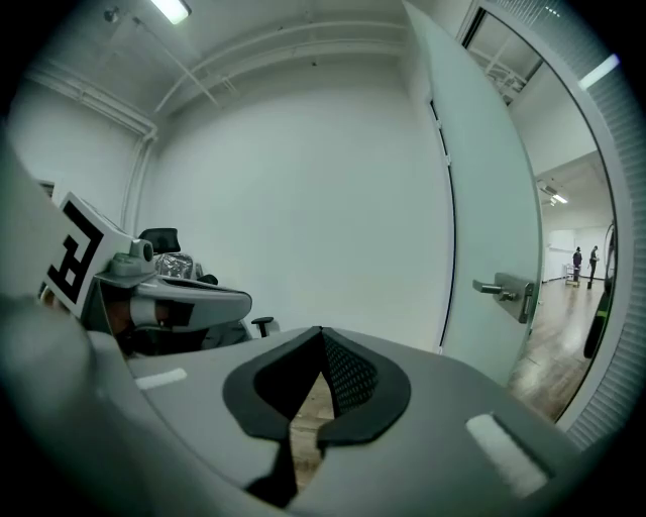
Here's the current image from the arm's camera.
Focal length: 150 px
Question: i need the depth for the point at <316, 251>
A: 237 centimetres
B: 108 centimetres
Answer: B

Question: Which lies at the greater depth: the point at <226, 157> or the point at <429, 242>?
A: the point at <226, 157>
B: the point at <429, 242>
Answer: A

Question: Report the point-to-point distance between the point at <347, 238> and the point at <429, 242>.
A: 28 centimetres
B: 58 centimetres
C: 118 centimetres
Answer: B

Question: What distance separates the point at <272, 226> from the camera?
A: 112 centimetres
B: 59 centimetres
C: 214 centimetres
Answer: A

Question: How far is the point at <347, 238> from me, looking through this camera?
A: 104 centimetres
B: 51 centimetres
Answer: A

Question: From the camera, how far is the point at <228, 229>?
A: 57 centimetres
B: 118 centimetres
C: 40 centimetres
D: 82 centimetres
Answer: B

